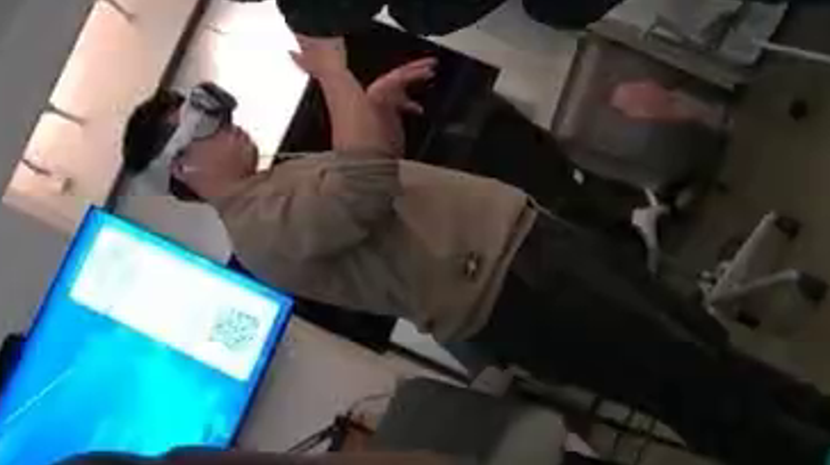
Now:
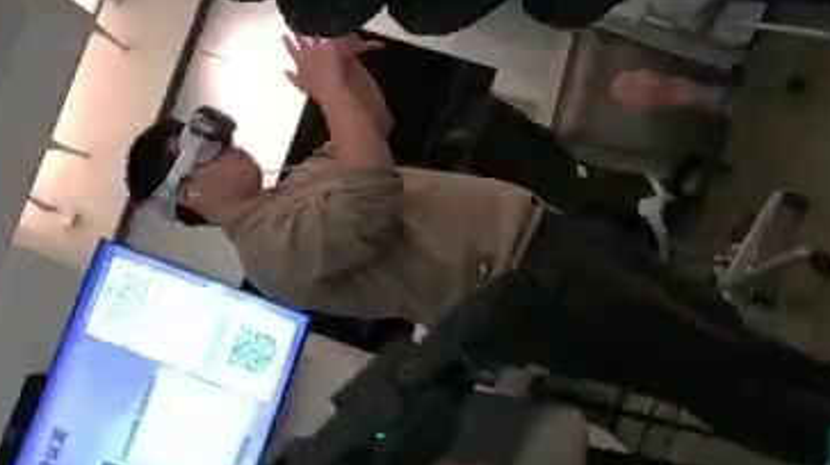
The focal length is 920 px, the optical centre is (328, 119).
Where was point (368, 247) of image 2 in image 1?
[359, 230]
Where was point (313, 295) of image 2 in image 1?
[299, 278]
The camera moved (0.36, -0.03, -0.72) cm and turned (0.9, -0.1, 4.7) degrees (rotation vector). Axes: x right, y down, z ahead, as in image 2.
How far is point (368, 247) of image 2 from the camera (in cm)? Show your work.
Match in image 1: (359, 230)
Lens distortion: small
Without the rotation = (359, 230) rotated by (-0.9, 0.1, -4.7) degrees = (370, 242)
Shift in y = 242 - 247 = -5 px, too small to triangulate
Depth by eye ≈ 136.1 cm
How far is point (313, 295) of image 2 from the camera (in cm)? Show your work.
Match in image 1: (299, 278)
Lens distortion: small
Without the rotation = (299, 278) rotated by (-0.9, 0.1, -4.7) degrees = (314, 295)
Shift in x = 314 - 313 = 1 px, too small to triangulate
Depth by eye ≈ 140.8 cm
